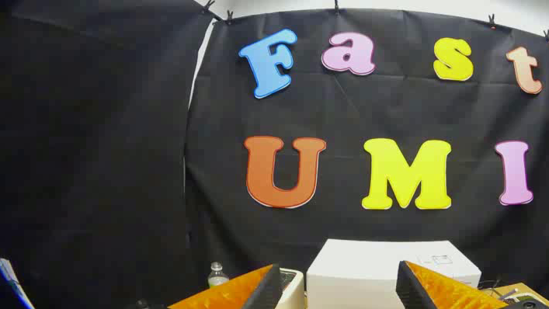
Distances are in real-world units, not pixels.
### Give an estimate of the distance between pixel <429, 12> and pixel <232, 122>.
About 116.1 centimetres apart.

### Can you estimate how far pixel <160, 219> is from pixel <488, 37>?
About 175.9 centimetres apart.

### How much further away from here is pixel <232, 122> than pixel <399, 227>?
22.2 centimetres farther.

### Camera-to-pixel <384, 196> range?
The depth is 86.0 centimetres.

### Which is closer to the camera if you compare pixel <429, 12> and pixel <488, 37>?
Closer: pixel <488, 37>

